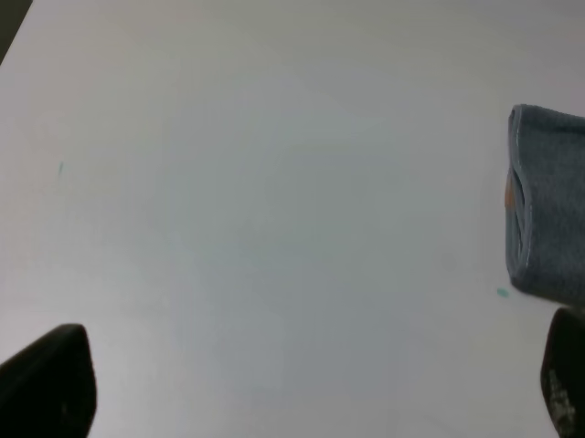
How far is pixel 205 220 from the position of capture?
15.22 inches

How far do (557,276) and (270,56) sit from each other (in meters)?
0.29

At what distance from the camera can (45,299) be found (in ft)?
1.12

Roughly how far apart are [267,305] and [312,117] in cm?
16.8

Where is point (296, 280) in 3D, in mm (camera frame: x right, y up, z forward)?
(0, -39, 370)

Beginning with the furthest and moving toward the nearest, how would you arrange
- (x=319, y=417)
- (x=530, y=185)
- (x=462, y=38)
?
(x=462, y=38)
(x=530, y=185)
(x=319, y=417)

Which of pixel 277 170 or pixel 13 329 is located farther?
pixel 277 170

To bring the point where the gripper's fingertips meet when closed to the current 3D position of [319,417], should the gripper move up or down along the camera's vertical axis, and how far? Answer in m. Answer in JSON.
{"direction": "down", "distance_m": 0.082}

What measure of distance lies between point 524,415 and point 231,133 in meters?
0.28

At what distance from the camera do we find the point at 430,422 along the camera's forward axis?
0.33 meters

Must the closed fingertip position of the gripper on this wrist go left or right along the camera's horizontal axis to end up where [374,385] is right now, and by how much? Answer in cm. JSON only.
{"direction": "right", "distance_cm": 4.3}

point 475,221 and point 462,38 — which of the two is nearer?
point 475,221

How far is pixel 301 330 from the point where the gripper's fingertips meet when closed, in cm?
23.0

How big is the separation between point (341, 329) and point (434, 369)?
6.2 cm

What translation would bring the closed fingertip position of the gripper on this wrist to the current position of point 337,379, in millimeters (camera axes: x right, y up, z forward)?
(21, -65, 211)

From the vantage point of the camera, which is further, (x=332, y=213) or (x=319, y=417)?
(x=332, y=213)

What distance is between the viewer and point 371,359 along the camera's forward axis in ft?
1.13

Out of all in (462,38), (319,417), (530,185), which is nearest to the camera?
(319,417)

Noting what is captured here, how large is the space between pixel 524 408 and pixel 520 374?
0.071 ft

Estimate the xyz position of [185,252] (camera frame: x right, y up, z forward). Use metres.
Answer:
(-0.075, -0.020, 0.371)

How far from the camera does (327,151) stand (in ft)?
1.42

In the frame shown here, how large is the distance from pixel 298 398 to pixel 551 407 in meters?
0.22

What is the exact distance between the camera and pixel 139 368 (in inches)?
12.81

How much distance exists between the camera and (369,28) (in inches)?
20.43

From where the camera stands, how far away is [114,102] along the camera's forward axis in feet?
1.41

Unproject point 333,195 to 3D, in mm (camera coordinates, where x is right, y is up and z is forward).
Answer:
(27, 19, 410)

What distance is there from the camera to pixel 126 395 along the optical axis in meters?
0.32
